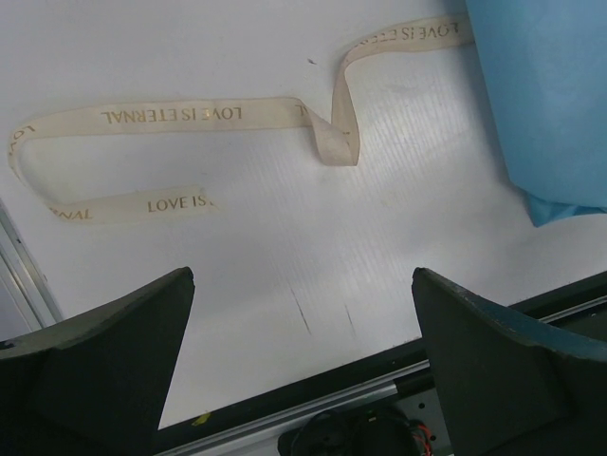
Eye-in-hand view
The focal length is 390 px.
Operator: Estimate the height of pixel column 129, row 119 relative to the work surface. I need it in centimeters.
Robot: roughly 0.0 cm
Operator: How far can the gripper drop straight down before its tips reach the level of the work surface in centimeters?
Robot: roughly 19.5 cm
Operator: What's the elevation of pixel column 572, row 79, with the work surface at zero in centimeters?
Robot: roughly 5.6 cm
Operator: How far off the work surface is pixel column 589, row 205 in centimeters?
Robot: roughly 3.4 cm
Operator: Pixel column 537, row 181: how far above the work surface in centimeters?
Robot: roughly 2.4 cm
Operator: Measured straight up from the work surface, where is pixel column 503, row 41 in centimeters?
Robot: roughly 4.8 cm
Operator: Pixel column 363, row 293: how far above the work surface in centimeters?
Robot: roughly 0.0 cm
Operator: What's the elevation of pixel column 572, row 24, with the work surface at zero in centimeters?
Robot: roughly 6.4 cm
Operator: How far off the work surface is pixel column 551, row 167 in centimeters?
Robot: roughly 3.5 cm
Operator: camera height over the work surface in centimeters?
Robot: roughly 33.7 cm
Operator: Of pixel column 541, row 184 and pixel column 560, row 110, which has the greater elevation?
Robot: pixel column 560, row 110
